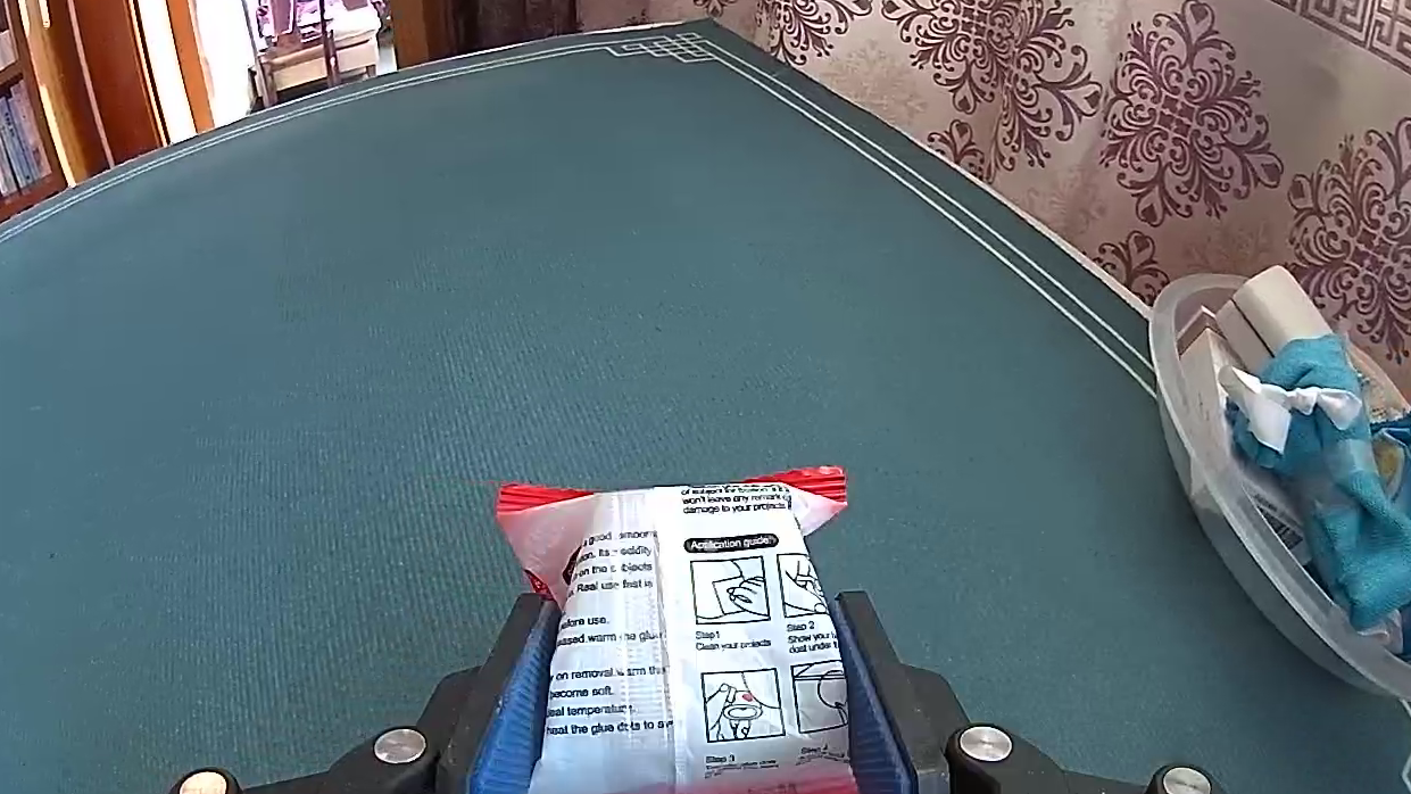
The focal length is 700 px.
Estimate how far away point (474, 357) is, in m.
0.243
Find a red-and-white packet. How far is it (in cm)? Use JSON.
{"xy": [696, 678], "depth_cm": 9.6}
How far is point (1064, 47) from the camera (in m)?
0.281
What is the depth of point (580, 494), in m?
0.116
